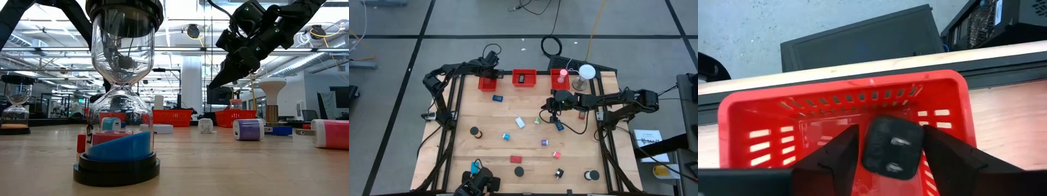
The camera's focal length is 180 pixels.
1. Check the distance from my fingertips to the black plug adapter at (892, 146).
About 20 millimetres.
